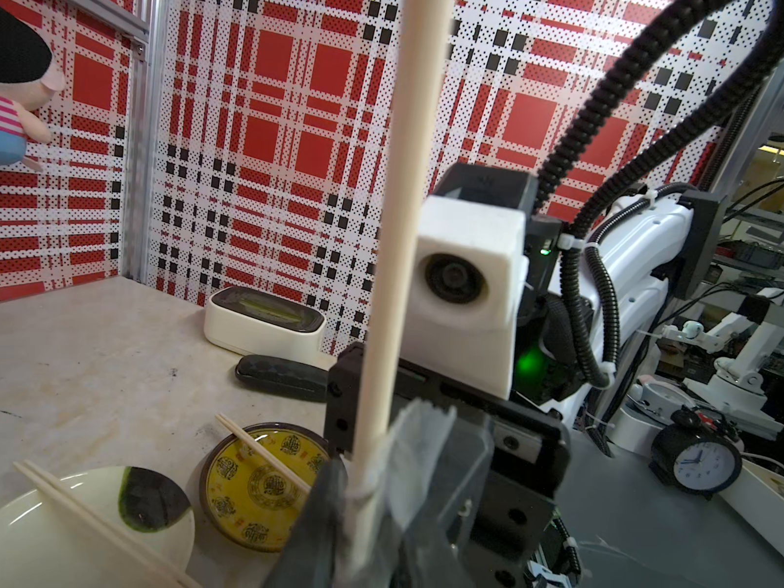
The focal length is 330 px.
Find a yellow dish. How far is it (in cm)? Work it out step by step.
Position in the image: (245, 514)
Endpoints: (227, 538), (283, 423)
Size in the image = √((283 - 227)² + (538 - 423)²) = 128 px
Actual size ≈ 13.0 cm
Distance from the camera = focal length × actual size / size in the image = 330 × 13.0 / 128 = 33.5 cm
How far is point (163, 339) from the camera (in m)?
0.53
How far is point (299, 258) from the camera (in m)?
0.69
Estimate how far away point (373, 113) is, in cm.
60.2
